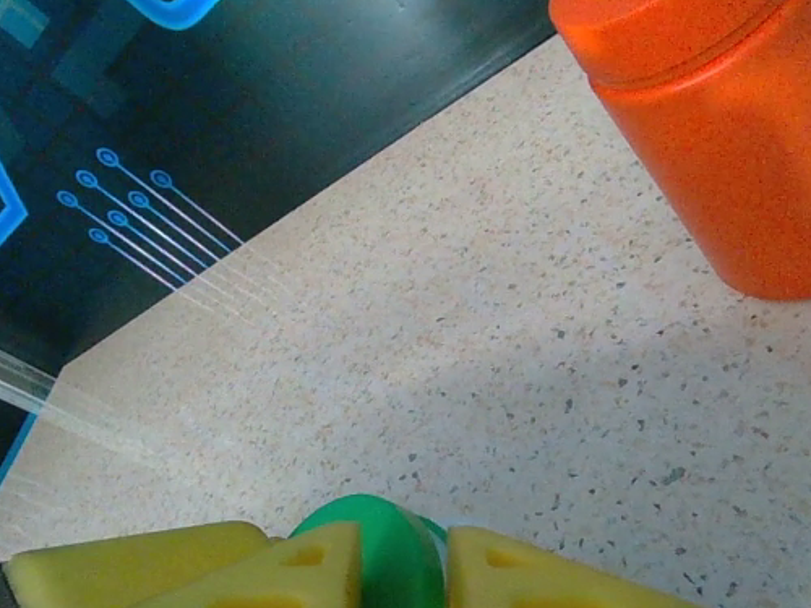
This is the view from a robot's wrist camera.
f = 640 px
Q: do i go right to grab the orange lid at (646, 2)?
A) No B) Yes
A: B
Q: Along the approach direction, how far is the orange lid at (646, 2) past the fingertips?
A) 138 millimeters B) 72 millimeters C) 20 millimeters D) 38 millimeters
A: B
